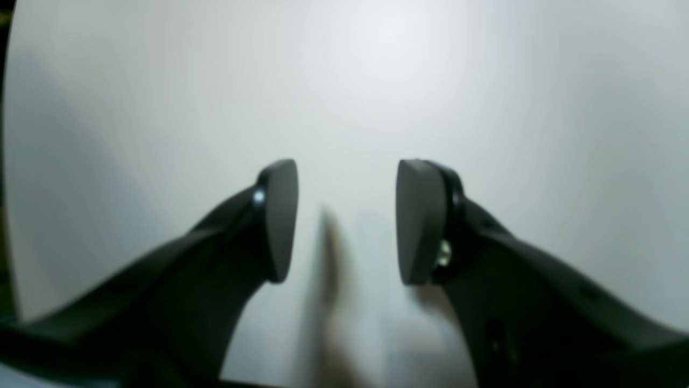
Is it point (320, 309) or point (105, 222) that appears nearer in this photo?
point (320, 309)

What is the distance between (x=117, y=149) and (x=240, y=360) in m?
0.185

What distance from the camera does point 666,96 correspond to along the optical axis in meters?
0.114

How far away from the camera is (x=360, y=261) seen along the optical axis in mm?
161

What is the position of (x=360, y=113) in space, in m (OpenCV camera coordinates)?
(0.005, -0.045, 0.159)

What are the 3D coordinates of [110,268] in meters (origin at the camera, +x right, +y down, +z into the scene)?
(-0.193, 0.057, 0.233)

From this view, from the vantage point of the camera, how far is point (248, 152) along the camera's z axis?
0.184 meters

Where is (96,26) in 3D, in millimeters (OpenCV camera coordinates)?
(-200, -134, 226)

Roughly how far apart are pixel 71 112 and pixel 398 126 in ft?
0.909

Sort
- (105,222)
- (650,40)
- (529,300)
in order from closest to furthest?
(529,300) → (650,40) → (105,222)

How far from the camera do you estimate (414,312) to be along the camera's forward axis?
0.499 feet

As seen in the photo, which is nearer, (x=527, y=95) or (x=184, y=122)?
(x=527, y=95)

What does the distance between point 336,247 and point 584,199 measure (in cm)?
11.9

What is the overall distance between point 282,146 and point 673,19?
0.185 m

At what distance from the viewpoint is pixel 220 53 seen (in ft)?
0.613

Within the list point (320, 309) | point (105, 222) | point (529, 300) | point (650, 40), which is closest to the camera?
point (529, 300)

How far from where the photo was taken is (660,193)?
0.378 ft

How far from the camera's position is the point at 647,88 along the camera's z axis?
11.6 cm

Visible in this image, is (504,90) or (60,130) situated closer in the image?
(504,90)

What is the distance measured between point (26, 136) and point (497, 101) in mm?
391

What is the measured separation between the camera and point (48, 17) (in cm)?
24.5

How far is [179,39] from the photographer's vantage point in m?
0.198

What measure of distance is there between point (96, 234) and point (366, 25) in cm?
26.4
